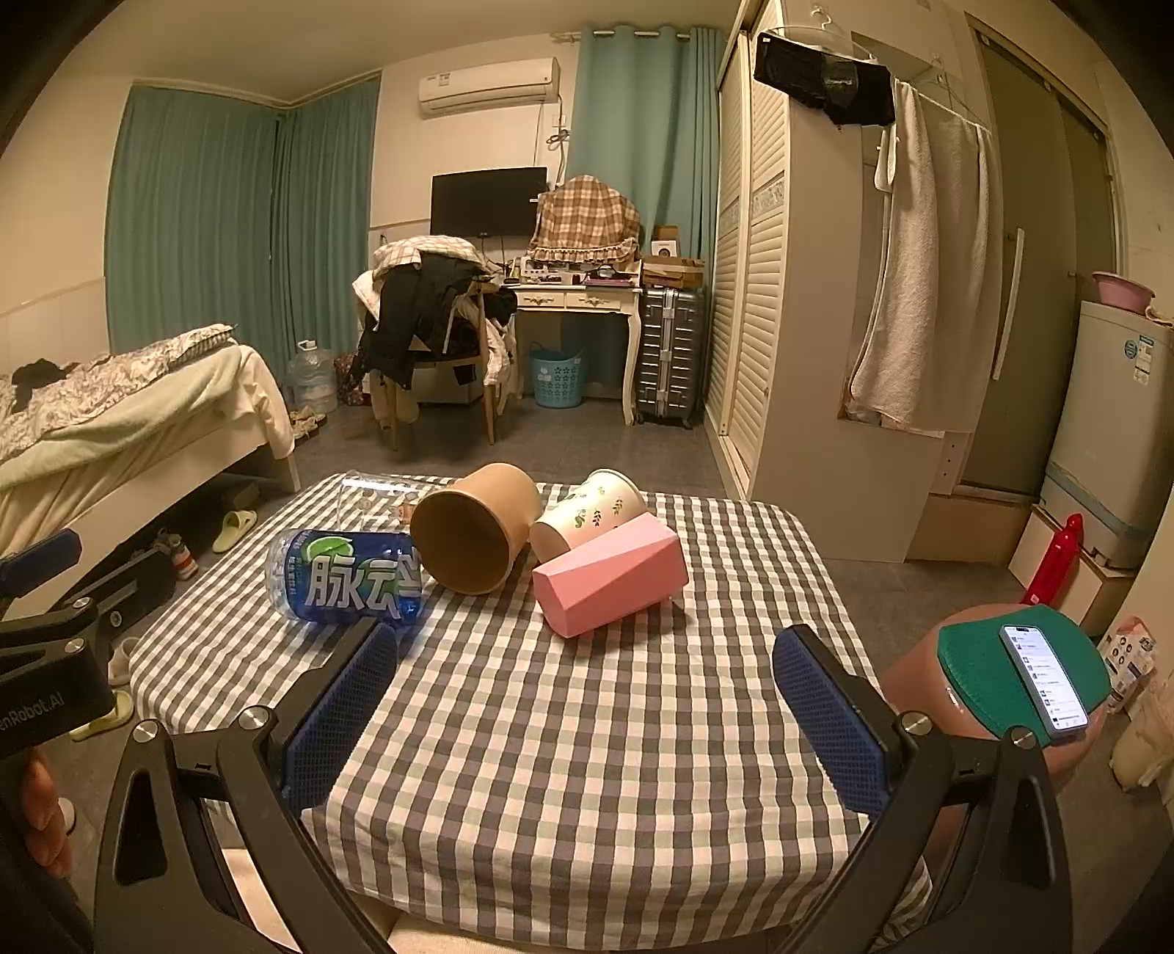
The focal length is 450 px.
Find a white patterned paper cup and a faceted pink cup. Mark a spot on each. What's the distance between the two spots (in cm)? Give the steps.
White patterned paper cup: pixel (587, 511), depth: about 35.1 cm
Faceted pink cup: pixel (609, 573), depth: about 29.2 cm
Gap across the image: about 4.1 cm
Depth gap = 35.1 - 29.2 = 5.9 cm
Total distance = sqrt(gap across the image^2 + depth gap^2) = sqrt(4.1^2 + 5.9^2) = 7.2 cm
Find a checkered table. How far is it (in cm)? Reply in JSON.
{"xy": [587, 734], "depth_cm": 23.0}
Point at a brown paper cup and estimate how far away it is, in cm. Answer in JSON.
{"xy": [477, 540], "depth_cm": 38.3}
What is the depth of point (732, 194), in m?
1.711
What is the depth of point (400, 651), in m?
0.278
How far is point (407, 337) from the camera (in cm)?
147.3
